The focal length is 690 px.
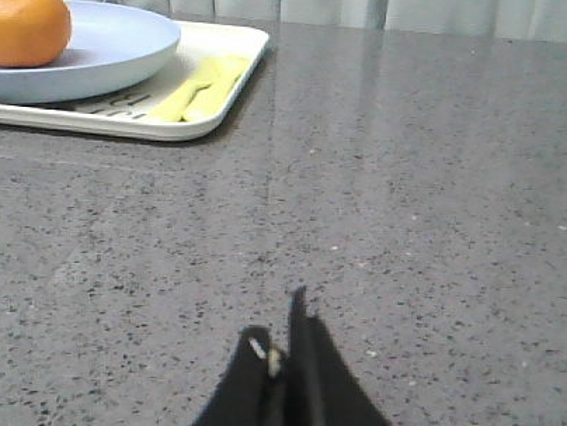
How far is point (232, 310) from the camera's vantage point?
0.269 metres

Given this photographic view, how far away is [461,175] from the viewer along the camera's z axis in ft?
1.300

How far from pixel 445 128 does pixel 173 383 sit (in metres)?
0.294

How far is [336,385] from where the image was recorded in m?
0.091

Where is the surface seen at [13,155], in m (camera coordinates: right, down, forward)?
(-0.151, -0.032, 0.384)

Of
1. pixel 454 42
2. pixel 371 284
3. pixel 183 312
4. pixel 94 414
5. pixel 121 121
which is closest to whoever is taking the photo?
pixel 94 414

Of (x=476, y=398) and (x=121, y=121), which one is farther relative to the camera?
(x=121, y=121)

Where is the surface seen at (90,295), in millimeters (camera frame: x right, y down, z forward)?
(-76, 32, 271)

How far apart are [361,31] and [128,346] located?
514 mm

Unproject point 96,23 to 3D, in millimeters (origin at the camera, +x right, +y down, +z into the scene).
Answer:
(-163, -165, 597)

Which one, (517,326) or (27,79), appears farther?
(27,79)

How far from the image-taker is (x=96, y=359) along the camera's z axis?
240 millimetres

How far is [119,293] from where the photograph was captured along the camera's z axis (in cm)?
27.4

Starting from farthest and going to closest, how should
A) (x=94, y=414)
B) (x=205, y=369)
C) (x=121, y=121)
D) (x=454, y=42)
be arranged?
(x=454, y=42)
(x=121, y=121)
(x=205, y=369)
(x=94, y=414)

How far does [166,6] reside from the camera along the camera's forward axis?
2.457 ft

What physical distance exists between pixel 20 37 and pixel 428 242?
31.8 cm

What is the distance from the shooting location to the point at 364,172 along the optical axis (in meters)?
0.392

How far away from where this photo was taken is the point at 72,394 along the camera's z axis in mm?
225

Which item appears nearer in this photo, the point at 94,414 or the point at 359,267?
the point at 94,414

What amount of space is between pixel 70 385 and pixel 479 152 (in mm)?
291

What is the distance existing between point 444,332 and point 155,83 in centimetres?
32.0

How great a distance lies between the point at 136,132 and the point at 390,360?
0.728 ft

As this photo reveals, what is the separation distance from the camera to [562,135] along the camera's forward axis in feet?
1.518
